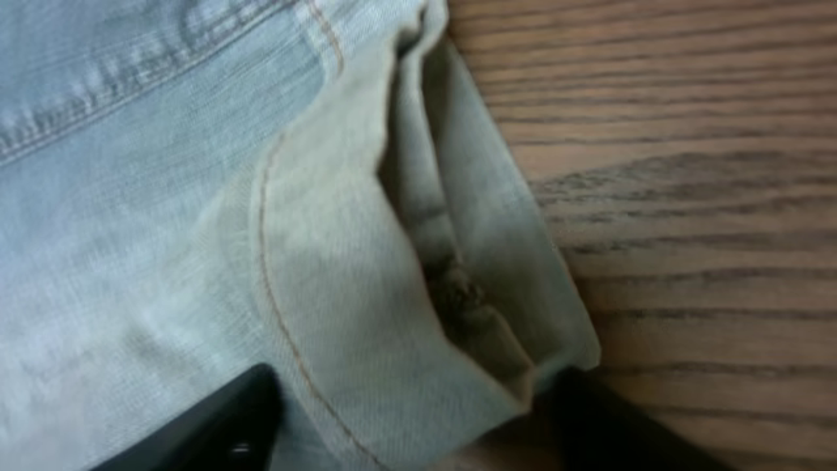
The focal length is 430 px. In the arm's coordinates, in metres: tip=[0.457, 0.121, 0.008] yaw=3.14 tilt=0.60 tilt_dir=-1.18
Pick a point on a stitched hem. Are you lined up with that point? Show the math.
Stitched hem: pixel (47, 124)
Spot straight below the gripper: (413, 389)
Error right in the image ≈ -0.148 m
Error up in the image ≈ 0.083 m
Image right, in the arm's axes = (cos(yaw), sin(yaw)) = (cos(3.14), sin(3.14)) = (-1.000, 0.002)
Image up, in the arm's axes = (-sin(yaw), cos(yaw)) = (-0.002, -1.000)
Move = error right * image right + error up * image up = -0.148 * (-1.000, 0.002) + 0.083 * (-0.002, -1.000) = (0.148, -0.083) m
Target = tip + move = (0.457, 0.121) + (0.148, -0.083) = (0.605, 0.038) m
Length of the move = sqrt(0.148^2 + (-0.083)^2) = 0.170 m
Lined up (within 0.02 m)? 0.170 >= 0.02, so no
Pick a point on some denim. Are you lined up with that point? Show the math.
Denim: pixel (216, 131)
Spot straight below the gripper: (413, 389)
Error right in the image ≈ -0.071 m
Error up in the image ≈ 0.073 m
Image right, in the arm's axes = (cos(yaw), sin(yaw)) = (cos(3.14), sin(3.14)) = (-1.000, 0.002)
Image up, in the arm's axes = (-sin(yaw), cos(yaw)) = (-0.002, -1.000)
Move = error right * image right + error up * image up = -0.071 * (-1.000, 0.002) + 0.073 * (-0.002, -1.000) = (0.071, -0.073) m
Target = tip + move = (0.457, 0.121) + (0.071, -0.073) = (0.528, 0.048) m
Length of the move = sqrt(0.071^2 + (-0.073)^2) = 0.102 m
Lined up (within 0.02 m)? 0.102 >= 0.02, so no
